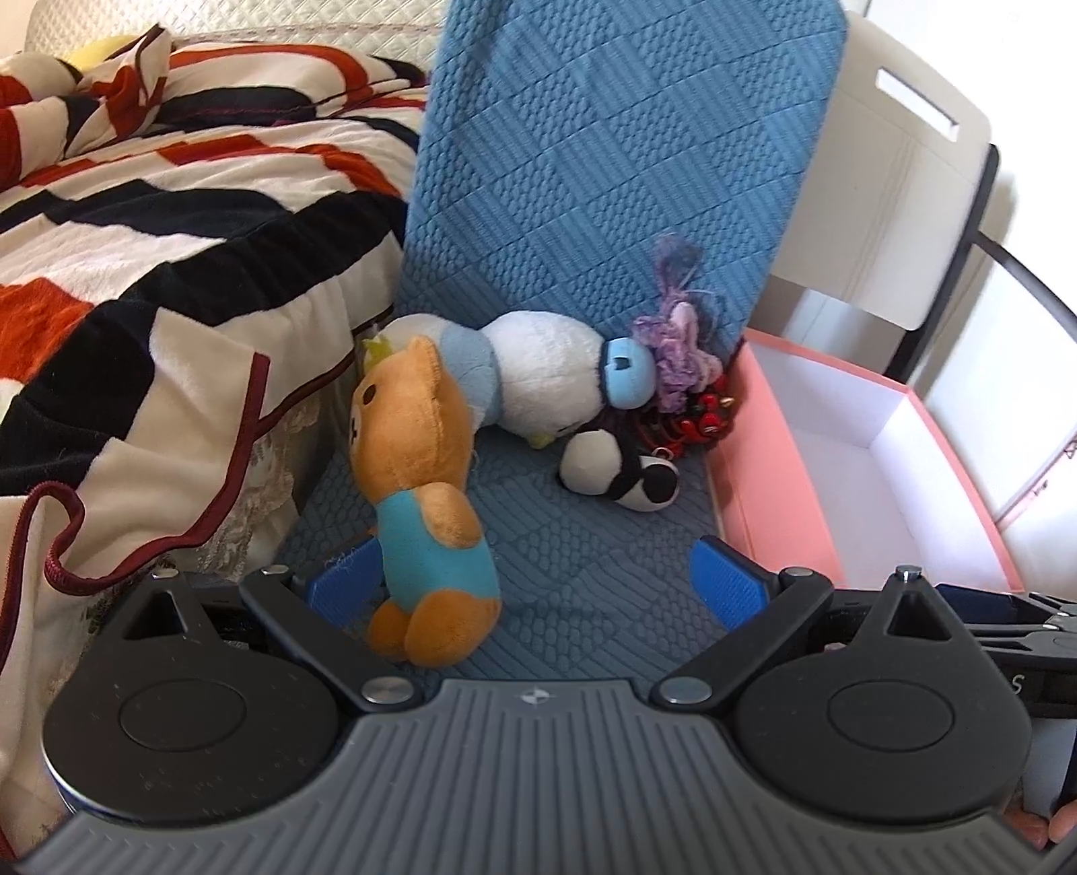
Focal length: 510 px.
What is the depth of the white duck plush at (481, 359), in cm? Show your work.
Physical span ≈ 24.6 cm
Edges: (384, 329), (634, 408)
Apparent span = sqrt((634 - 384)^2 + (408 - 329)^2) = 262 px
Depth = focal length * physical span / apparent span = 510 * 24.6 / 262 = 47.9 cm
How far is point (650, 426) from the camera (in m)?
0.538
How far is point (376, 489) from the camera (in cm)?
34.0
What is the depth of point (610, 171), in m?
0.430
